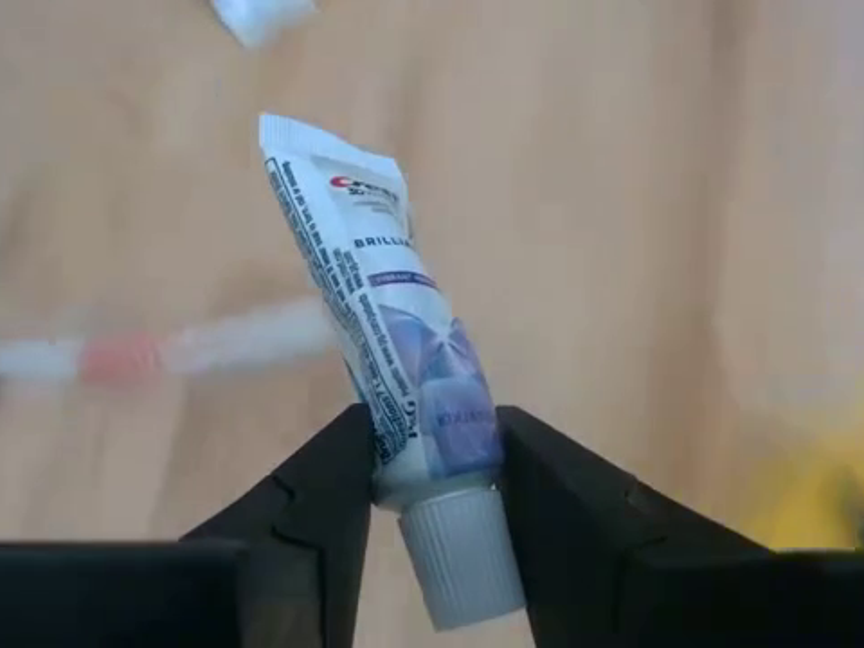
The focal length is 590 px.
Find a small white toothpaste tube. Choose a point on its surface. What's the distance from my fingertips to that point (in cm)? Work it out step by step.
Where the fingertips would meet: pixel (446, 425), depth ≈ 10.9 cm
Small white toothpaste tube: pixel (335, 182), depth ≈ 11.5 cm
Ahead = object depth − fingertip depth = 11.5 − 10.9 = 0.6 cm
Right of the fingertips ≈ -2.1 cm
Down from the fingertips ≈ -4.7 cm
Distance = √(ahead² + right² + down²) = √(0.6² + (-2.1)² + (-4.7)²) = 5.2 cm
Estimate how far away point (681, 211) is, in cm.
23.4
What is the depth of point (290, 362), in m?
0.22
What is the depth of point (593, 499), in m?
0.07
